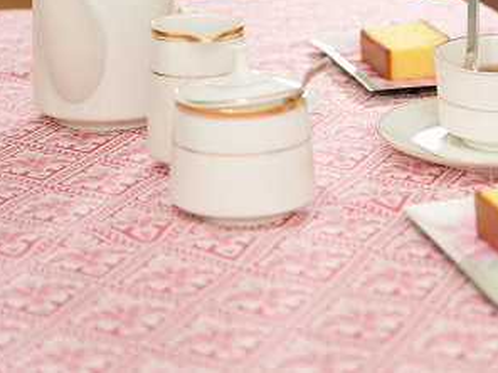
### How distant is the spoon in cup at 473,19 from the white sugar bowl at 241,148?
They're about 0.3 m apart.

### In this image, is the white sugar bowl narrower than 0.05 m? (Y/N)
N

